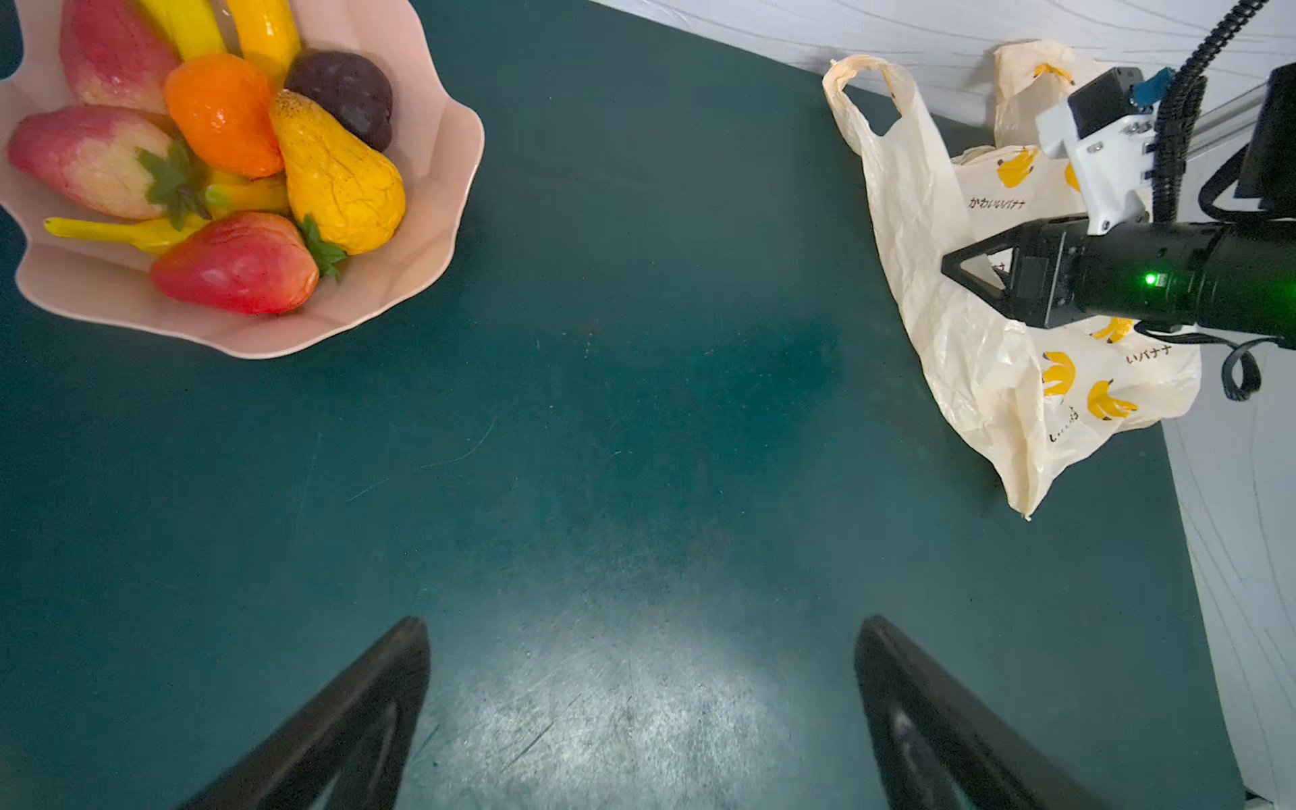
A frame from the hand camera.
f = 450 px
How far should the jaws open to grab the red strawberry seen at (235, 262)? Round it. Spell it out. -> five centimetres
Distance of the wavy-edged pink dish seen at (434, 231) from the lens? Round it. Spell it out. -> thirty centimetres
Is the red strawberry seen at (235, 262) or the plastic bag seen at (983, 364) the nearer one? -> the red strawberry
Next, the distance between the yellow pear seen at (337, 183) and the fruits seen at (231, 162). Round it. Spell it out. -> five centimetres
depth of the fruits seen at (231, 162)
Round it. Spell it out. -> twenty-five centimetres
